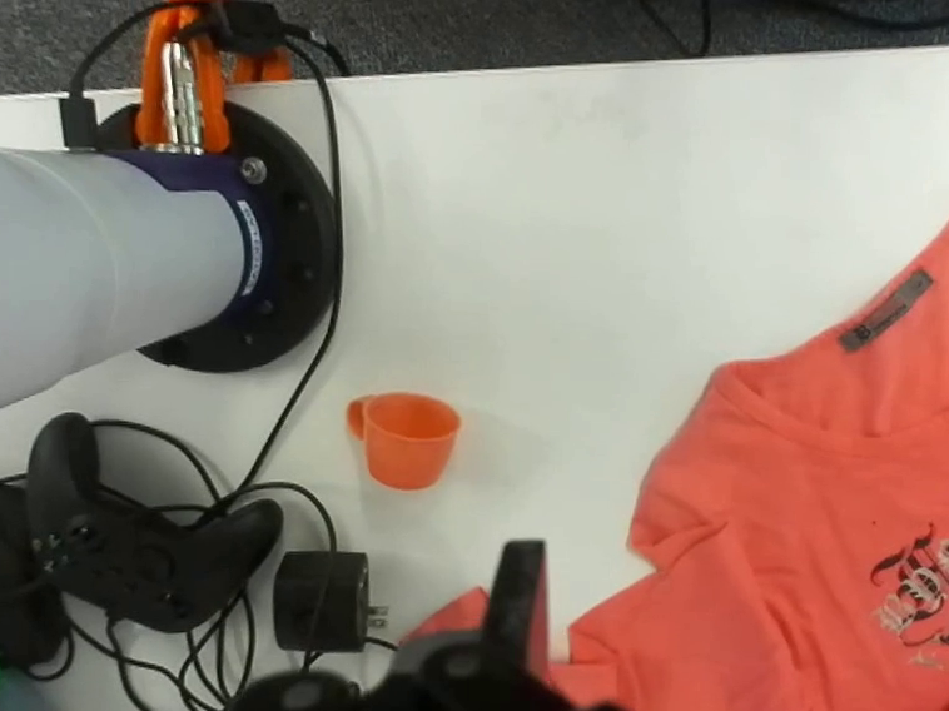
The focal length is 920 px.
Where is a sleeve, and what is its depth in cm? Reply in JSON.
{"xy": [672, 637], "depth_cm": 61.5}
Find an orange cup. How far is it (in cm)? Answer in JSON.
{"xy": [406, 438], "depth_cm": 52.4}
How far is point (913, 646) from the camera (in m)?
0.616
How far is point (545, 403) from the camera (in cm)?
57.5
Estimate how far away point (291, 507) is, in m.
0.597
